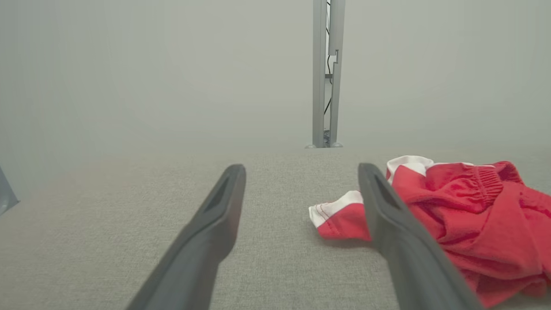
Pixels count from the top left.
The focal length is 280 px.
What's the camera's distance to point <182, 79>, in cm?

approximately 74.6 cm

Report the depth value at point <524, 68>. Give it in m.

approximately 0.671 m

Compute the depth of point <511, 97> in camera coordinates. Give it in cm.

approximately 70.7 cm

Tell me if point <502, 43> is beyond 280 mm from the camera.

yes

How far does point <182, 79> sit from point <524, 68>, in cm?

approximately 90.0 cm

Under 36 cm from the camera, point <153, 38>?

no

